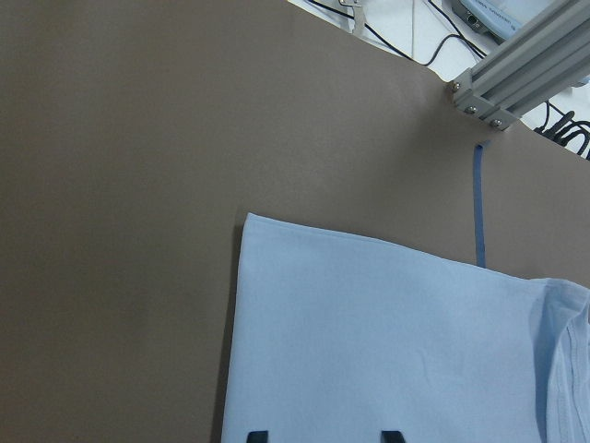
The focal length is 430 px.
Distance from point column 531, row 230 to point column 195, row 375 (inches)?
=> 13.0 inches
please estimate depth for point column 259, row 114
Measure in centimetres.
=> 30.7 centimetres
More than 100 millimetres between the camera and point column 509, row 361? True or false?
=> True
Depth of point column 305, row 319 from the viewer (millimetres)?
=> 268 millimetres
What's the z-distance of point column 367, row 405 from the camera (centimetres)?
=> 26.7 centimetres
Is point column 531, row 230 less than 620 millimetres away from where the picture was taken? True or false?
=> True
